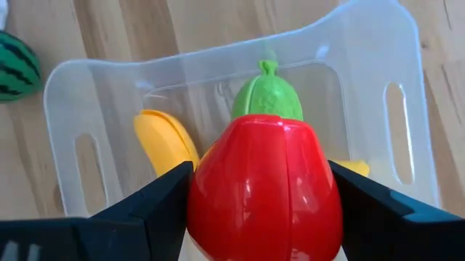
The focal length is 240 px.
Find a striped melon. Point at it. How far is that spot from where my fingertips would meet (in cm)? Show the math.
Where the fingertips would meet: at (258, 172), depth ≈ 10.9 cm
Striped melon: at (19, 66), depth ≈ 19.3 cm
Forward = object depth − fingertip depth = 19.3 − 10.9 = 8.4 cm
Right of the fingertips ≈ -18.9 cm
Down from the fingertips ≈ -7.3 cm
Straight-line distance = √(forward² + right² + down²) = √(8.4² + (-18.9)² + (-7.3)²) = 21.9 cm
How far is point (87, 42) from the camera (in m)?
0.22
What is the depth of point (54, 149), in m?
0.23
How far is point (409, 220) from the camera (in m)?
0.06
